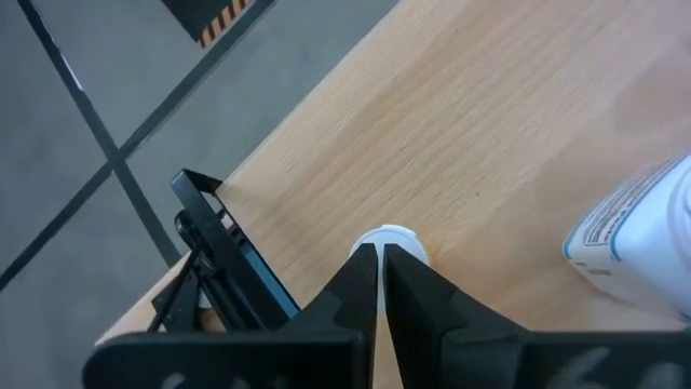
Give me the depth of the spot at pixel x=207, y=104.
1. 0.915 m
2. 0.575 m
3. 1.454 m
3.
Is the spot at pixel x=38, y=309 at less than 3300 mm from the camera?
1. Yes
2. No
1.
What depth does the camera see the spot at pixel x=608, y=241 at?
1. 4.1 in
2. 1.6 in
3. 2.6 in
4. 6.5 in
1.
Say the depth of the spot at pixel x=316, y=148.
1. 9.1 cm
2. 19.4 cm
2.
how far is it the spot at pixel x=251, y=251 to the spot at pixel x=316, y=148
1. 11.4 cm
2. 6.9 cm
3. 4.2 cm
2.
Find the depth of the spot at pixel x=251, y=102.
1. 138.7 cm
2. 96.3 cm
1.
